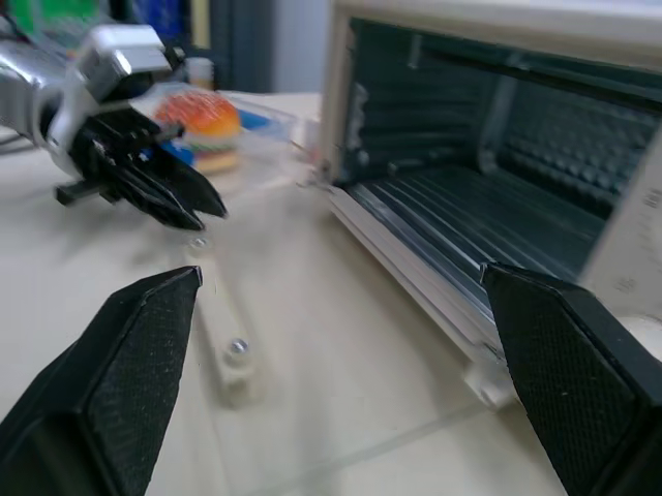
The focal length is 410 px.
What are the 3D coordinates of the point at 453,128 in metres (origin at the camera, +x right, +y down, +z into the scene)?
(0.128, -0.118, 0.405)

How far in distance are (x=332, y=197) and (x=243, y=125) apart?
0.626ft

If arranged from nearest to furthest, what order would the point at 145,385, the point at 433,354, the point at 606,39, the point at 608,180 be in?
the point at 145,385 → the point at 606,39 → the point at 433,354 → the point at 608,180

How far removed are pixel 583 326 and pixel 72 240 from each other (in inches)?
14.44

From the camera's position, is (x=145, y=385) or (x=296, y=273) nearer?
(x=145, y=385)

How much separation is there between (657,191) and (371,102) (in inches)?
9.33

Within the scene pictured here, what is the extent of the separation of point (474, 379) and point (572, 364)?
173 mm

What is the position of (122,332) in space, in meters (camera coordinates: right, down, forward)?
(-0.033, 0.014, 0.066)

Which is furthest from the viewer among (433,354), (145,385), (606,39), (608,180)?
(608,180)

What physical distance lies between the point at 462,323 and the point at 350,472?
0.103 meters

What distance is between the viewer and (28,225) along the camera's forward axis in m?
0.348

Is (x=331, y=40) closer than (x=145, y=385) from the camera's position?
No

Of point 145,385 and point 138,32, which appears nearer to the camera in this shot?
point 145,385

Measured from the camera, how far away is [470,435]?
8.18 inches

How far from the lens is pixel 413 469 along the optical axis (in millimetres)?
192

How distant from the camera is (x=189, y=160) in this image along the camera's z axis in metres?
0.374

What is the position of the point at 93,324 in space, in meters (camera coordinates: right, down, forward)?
(-0.039, 0.013, 0.069)

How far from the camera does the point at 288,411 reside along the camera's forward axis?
215 mm

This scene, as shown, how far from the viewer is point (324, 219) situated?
401 mm

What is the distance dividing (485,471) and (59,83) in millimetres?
368

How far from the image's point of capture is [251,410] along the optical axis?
0.214 metres

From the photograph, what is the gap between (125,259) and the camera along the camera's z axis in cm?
31.3

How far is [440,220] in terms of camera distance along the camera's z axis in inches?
13.32
